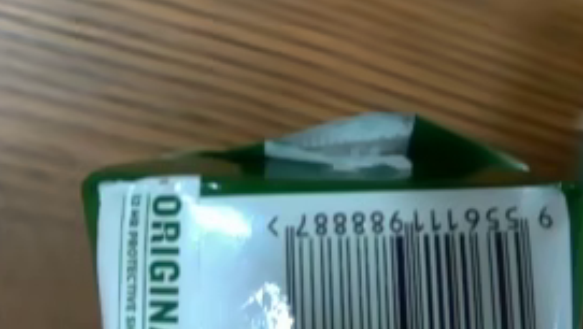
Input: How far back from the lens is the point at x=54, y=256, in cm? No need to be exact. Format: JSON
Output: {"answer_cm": 12}
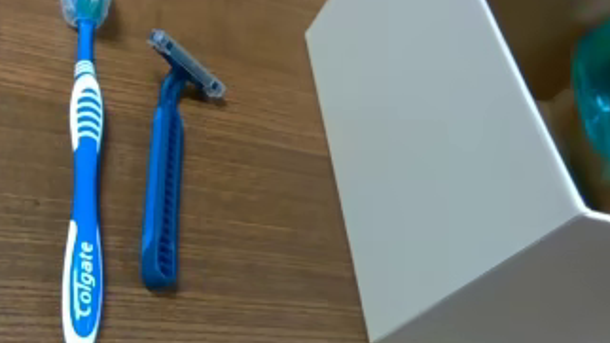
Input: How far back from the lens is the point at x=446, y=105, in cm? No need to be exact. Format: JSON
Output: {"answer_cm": 24}
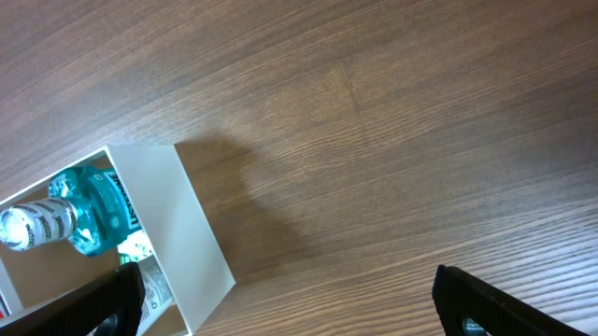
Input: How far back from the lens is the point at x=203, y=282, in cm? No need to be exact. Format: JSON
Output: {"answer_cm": 31}
